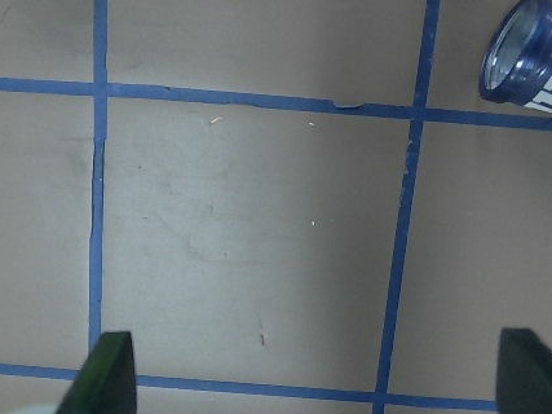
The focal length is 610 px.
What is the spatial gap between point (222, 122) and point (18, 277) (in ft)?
0.68

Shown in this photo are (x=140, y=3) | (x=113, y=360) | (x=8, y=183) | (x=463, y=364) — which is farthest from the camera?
(x=463, y=364)

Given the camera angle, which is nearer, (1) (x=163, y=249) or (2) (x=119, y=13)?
(2) (x=119, y=13)

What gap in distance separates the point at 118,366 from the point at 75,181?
36.1 centimetres

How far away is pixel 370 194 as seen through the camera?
18.44 inches

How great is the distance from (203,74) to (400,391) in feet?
1.00

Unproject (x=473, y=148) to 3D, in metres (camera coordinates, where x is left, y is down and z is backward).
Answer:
(-0.150, -0.045, -0.460)

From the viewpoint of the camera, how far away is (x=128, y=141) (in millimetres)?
458

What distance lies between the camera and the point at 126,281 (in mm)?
485

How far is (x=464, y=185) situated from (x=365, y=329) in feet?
0.46

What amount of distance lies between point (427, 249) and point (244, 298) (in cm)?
15.0

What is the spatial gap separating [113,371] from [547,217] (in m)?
0.43

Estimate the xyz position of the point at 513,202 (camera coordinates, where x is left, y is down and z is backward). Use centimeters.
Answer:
(-18.4, -0.4, -47.0)

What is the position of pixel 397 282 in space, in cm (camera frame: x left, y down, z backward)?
(-9.7, 6.0, -48.6)

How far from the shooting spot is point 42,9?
435mm

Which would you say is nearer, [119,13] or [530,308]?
[119,13]

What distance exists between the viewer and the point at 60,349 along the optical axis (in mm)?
499

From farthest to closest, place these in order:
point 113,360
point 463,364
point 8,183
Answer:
point 463,364 → point 8,183 → point 113,360

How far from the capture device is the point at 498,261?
1.581 feet

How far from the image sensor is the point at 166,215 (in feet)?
1.55

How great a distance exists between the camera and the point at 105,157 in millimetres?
461

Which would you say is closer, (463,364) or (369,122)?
(369,122)

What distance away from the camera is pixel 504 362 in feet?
0.46
